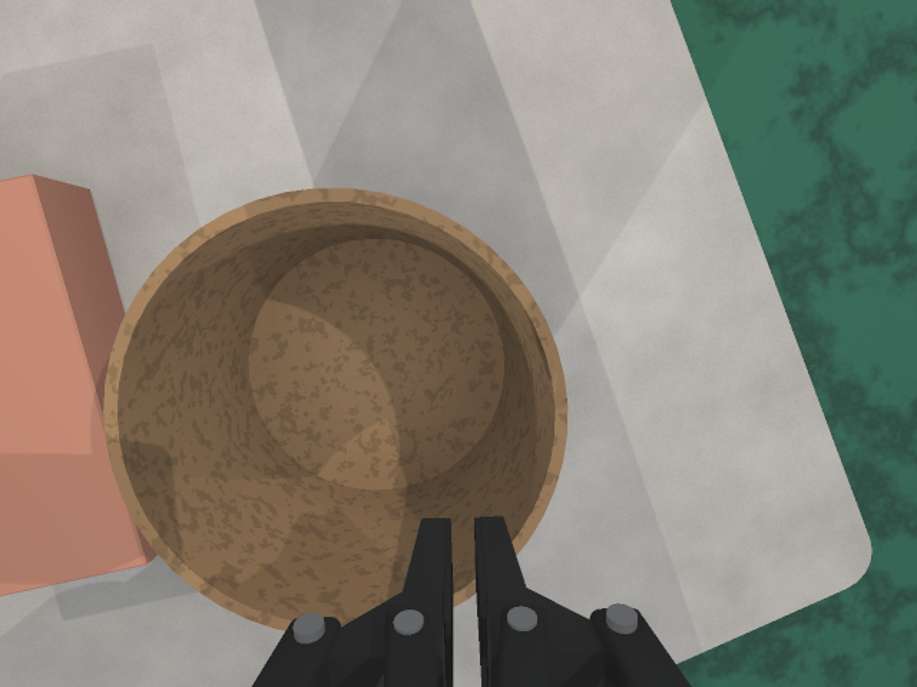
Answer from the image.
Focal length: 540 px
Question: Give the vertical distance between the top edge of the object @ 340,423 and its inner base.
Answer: approx. 8.7 centimeters

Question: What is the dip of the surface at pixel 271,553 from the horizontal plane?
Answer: approx. 89°

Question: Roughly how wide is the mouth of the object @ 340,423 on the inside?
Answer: approx. 10.6 centimeters

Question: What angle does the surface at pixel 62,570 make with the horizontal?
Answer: approx. 0°

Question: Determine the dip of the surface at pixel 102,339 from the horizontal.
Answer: approx. 90°

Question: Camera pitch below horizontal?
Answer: approx. 83°

